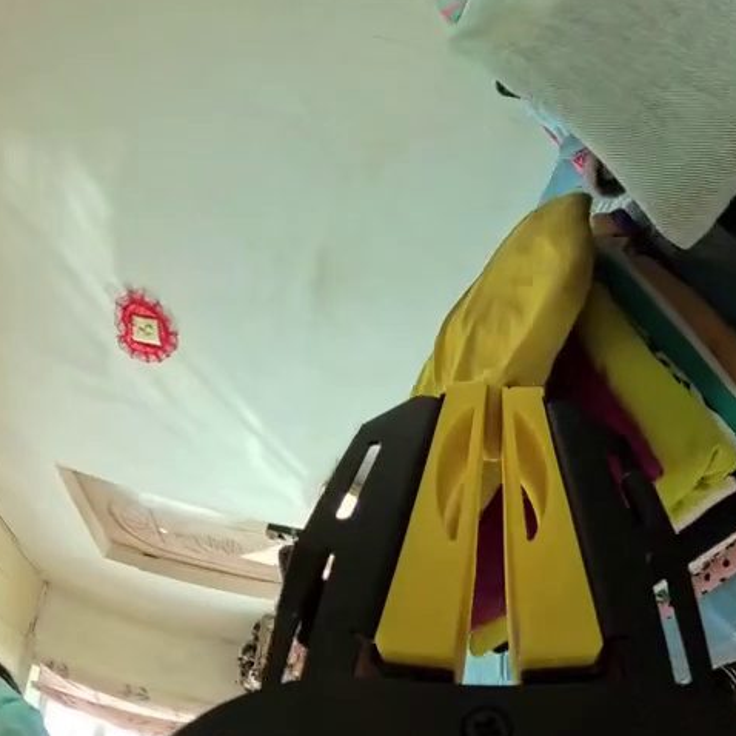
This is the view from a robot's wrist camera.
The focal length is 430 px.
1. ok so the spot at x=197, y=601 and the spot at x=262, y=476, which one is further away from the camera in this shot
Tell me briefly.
The spot at x=197, y=601, I'd say.
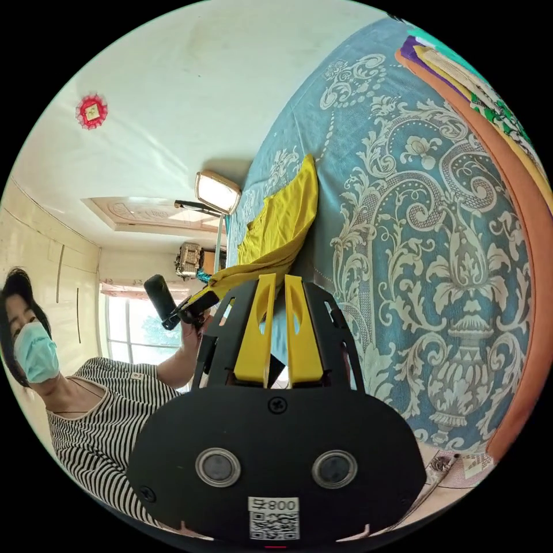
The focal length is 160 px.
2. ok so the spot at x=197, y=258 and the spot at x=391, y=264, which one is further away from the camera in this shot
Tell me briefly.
The spot at x=197, y=258, I'd say.
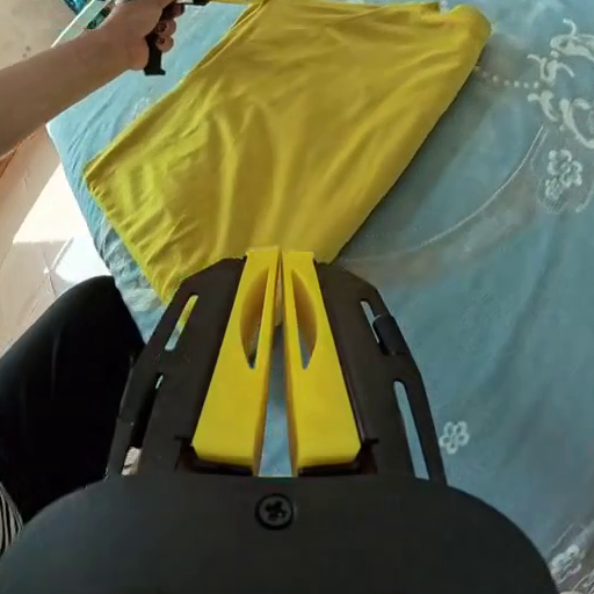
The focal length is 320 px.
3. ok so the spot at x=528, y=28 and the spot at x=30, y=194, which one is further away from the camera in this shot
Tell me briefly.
The spot at x=30, y=194, I'd say.
